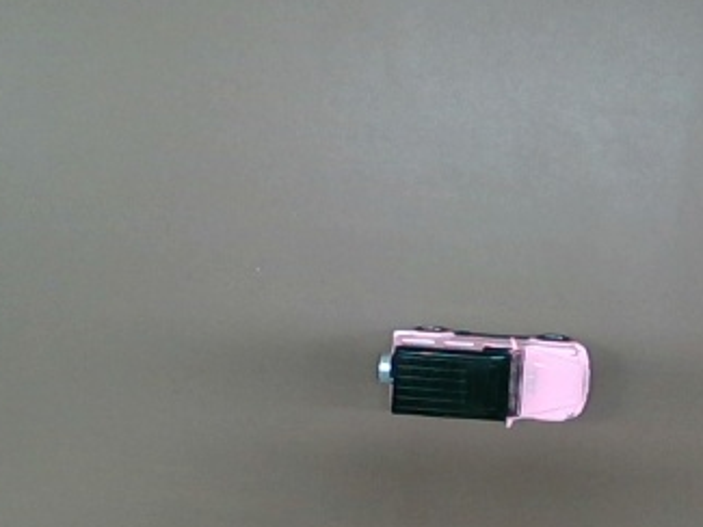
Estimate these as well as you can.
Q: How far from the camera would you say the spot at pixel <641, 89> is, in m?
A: Somewhere near 0.513 m.
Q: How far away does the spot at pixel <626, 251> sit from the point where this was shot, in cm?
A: The spot at pixel <626, 251> sits about 52.2 cm away.
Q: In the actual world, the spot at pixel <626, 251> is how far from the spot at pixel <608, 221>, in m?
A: Straight line: 0.023 m.
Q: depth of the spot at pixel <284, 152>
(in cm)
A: 56.0 cm from the camera.
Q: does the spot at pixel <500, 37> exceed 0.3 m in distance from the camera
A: yes
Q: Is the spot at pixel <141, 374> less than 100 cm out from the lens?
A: yes
